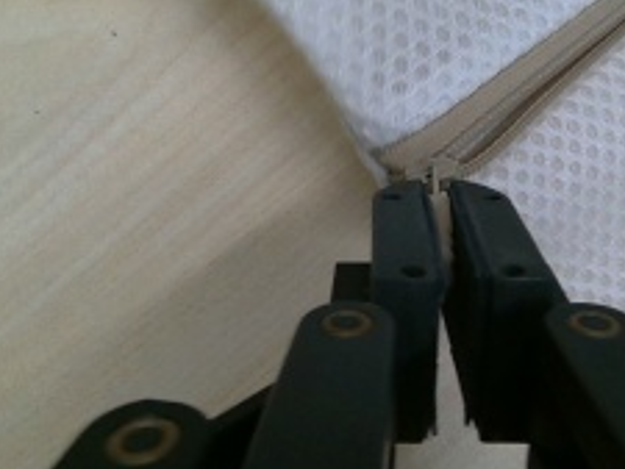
Is the spot at (587, 442) or is the spot at (620, 284) the farther one from the camera?

Looks like the spot at (620, 284).

Is the spot at (543, 92) less than 30 centimetres out from the lens?

yep

At what distance from the camera does the spot at (390, 215) appear? Use cm. Round it.

The camera is 9 centimetres from the spot at (390, 215).

Next, the distance between the spot at (270, 198) and the spot at (620, 284). Use cm. Round it.

Roughly 7 centimetres in a straight line.

For the log: distance between the spot at (562, 414) and the spot at (390, 215)? Use cm. Round it.

Approximately 4 centimetres.

distance from the spot at (587, 442) to the spot at (543, 92)? Use cm. Round it.

Approximately 8 centimetres.

What's the range from the camera to the spot at (40, 265)? Use cm. Round it.

12 centimetres from the camera.

